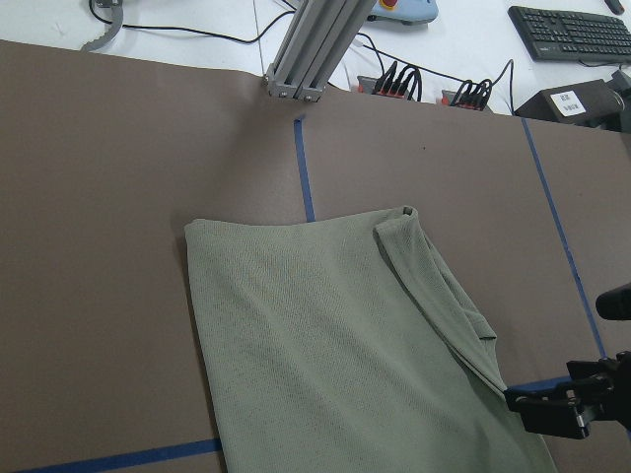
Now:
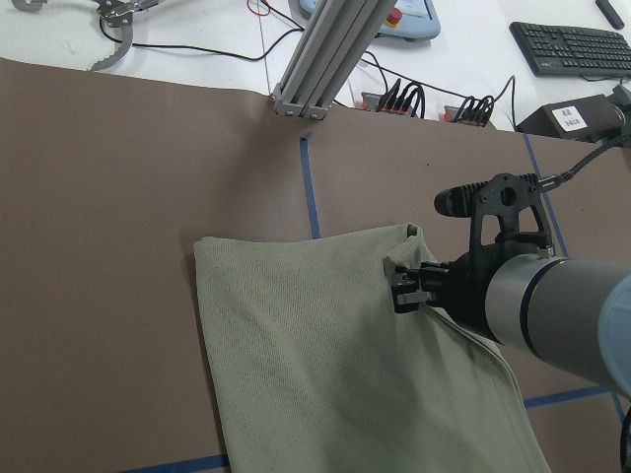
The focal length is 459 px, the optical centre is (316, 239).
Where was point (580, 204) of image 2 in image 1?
[578, 189]
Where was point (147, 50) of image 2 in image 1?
[138, 32]
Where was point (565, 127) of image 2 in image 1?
[564, 112]
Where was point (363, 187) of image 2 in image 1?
[358, 171]
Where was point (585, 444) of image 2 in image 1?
hidden
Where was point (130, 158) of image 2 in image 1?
[120, 139]
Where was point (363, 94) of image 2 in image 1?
[359, 77]
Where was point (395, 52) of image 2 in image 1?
[392, 36]
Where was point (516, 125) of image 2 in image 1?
[514, 110]
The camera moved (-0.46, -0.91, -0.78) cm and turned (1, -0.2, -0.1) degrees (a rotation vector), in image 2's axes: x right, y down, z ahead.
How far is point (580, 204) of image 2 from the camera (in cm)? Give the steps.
Same point in image 1: (578, 189)
Lens distortion: small
Corrected for the turn = (578, 189) rotated by (-1, 0.2, 0.1) degrees = (580, 197)
Shift in y = 197 - 204 = -7 px, too small to triangulate
Estimated depth ≈ 73.3 cm
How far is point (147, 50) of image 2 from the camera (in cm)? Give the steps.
Same point in image 1: (138, 32)
Lens distortion: small
Corrected for the turn = (138, 32) rotated by (-1, 0.2, 0.1) degrees = (142, 42)
Shift in y = 42 - 50 = -8 px, too small to triangulate
Estimated depth ≈ 65.9 cm
